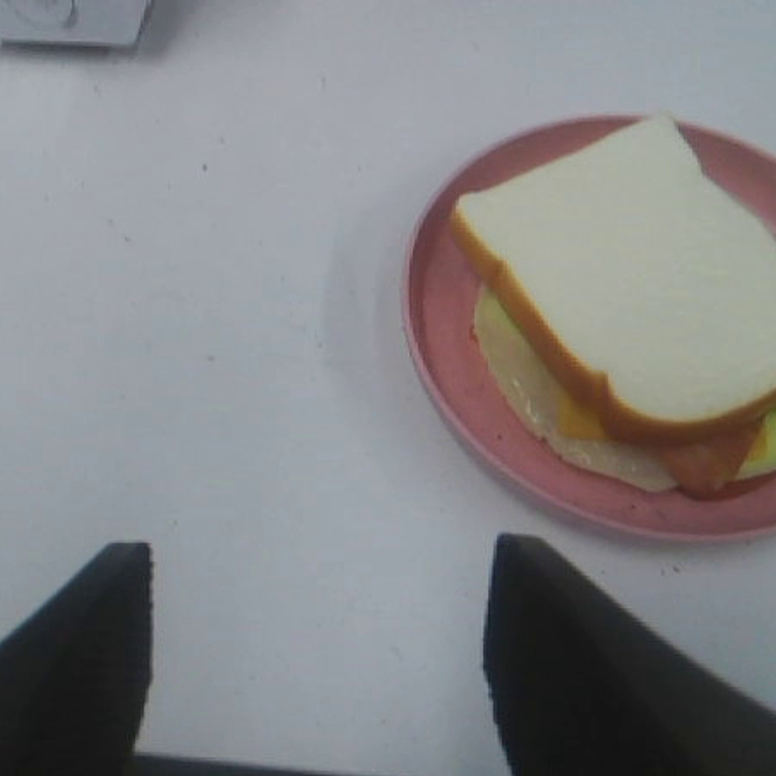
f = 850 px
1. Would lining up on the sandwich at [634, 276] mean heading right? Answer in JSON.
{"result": true}
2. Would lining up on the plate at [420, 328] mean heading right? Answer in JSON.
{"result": true}
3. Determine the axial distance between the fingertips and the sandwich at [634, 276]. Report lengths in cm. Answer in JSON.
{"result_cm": 22.3}
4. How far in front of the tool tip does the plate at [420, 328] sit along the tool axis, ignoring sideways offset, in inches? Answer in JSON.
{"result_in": 10.1}
